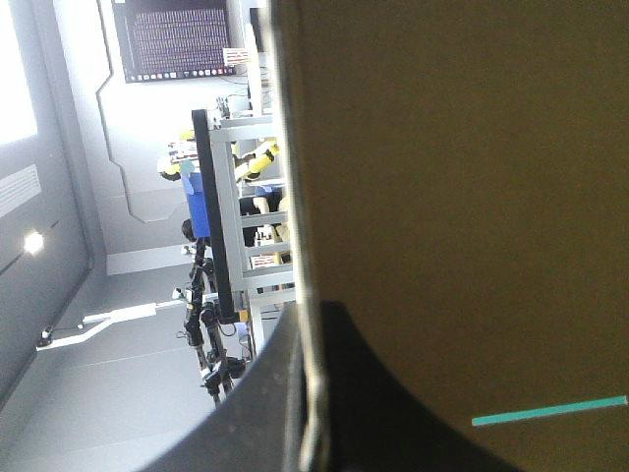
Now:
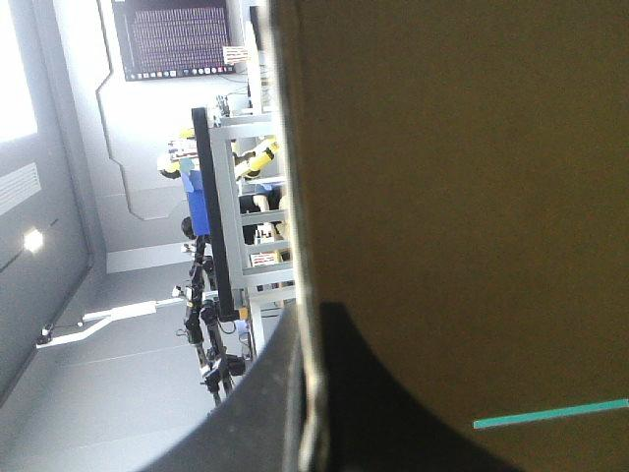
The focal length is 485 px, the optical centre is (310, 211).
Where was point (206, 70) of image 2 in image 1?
[207, 72]
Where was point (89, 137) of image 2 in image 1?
[90, 138]
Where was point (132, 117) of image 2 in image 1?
[132, 119]
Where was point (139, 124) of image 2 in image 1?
[139, 126]
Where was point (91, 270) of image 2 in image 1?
[92, 272]
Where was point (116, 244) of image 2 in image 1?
[116, 246]
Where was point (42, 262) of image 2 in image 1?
[42, 263]
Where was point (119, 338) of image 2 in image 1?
[119, 340]
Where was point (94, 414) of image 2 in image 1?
[94, 417]
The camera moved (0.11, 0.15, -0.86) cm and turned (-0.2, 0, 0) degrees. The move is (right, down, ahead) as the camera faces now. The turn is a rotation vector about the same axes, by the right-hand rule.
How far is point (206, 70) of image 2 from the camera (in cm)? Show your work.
In image 1: (207, 72)
Lens distortion: small
Without the rotation = (207, 72) rotated by (0.2, 0, 0) degrees = (207, 70)
Shift in x = 207 - 206 = 1 px, too small to triangulate
Depth by eye ≈ 487.3 cm
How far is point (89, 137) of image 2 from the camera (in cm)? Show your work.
In image 1: (90, 138)
Lens distortion: small
Without the rotation = (90, 138) rotated by (0.2, 0, 0) degrees = (90, 136)
Shift in x = 90 - 89 = 1 px, too small to triangulate
Depth by eye ≈ 473.8 cm
